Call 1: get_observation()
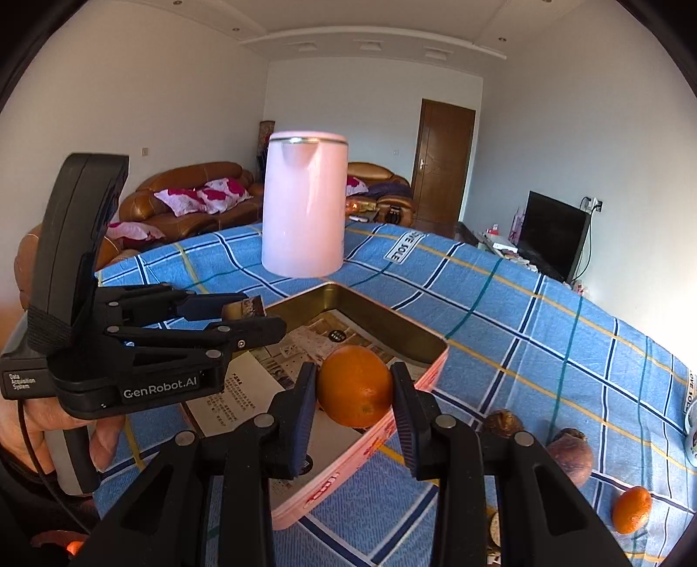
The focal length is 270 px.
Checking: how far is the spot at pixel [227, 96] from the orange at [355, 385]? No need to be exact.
4.2 m.

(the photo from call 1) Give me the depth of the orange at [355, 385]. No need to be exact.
0.1 m.

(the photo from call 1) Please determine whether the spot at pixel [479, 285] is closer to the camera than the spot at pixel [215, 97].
Yep.

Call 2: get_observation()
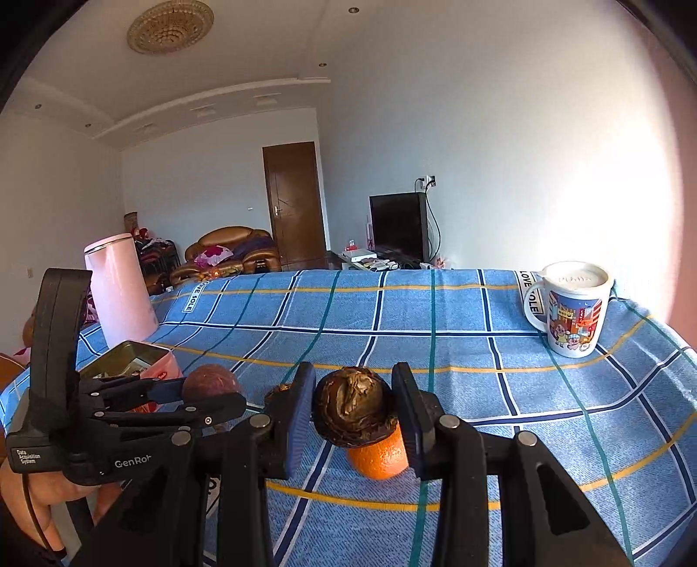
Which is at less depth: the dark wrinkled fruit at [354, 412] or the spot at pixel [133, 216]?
The dark wrinkled fruit at [354, 412].

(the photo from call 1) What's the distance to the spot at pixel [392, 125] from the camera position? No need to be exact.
3.5 m.

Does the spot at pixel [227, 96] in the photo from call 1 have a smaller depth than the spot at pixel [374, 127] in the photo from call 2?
Nope.

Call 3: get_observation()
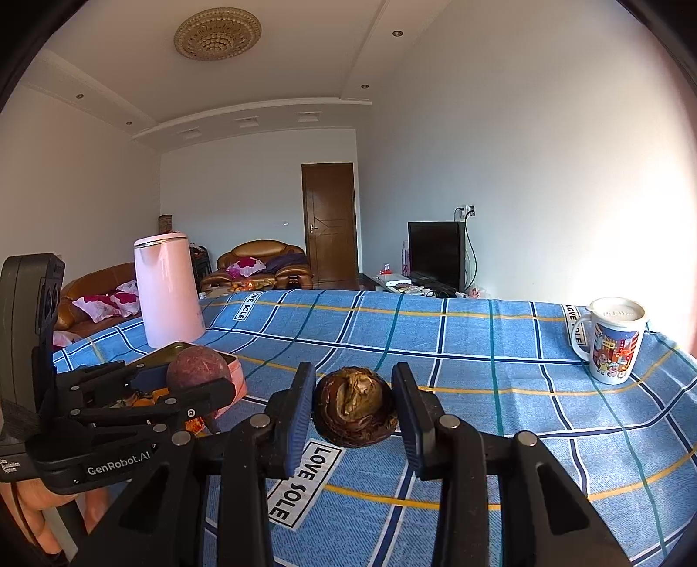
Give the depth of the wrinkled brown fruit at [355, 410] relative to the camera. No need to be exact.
0.1 m.

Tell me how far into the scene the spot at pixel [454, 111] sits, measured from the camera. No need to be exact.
1.5 m.

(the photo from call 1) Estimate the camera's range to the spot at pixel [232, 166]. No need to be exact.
2.9 m.

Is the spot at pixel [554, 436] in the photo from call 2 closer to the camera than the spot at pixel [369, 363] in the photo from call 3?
Yep.

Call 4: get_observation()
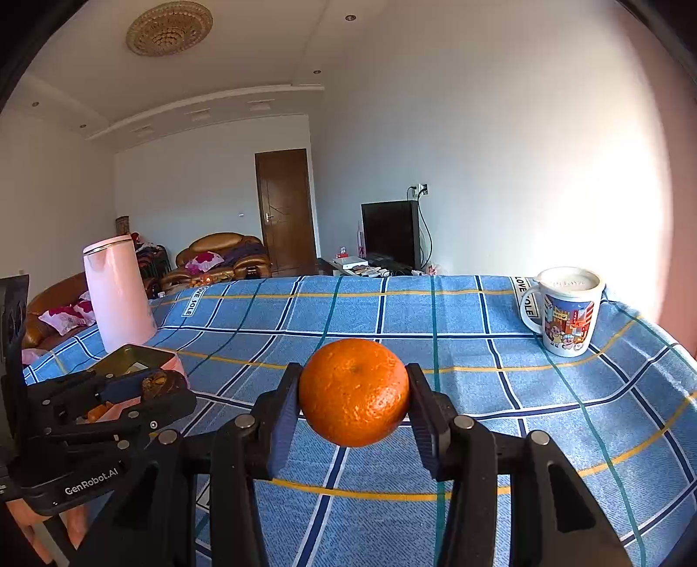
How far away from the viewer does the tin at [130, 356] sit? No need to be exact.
0.3 m.

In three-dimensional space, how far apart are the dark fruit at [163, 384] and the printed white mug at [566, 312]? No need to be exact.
0.4 m.

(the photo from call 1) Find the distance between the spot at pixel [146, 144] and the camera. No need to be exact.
1.8 m.

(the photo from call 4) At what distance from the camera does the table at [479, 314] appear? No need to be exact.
0.4 m.

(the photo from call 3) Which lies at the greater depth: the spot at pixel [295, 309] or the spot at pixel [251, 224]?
The spot at pixel [251, 224].

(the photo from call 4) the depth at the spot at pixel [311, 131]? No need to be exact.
3.8 m.

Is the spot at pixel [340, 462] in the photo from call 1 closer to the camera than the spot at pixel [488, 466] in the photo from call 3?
Nope.

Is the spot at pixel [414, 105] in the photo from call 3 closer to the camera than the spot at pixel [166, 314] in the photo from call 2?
Nope.

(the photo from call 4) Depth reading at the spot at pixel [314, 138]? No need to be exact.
3.7 m.

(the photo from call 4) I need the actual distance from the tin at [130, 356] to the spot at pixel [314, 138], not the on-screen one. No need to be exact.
4.3 m.

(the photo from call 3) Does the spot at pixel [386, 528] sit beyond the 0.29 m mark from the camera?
Nope.

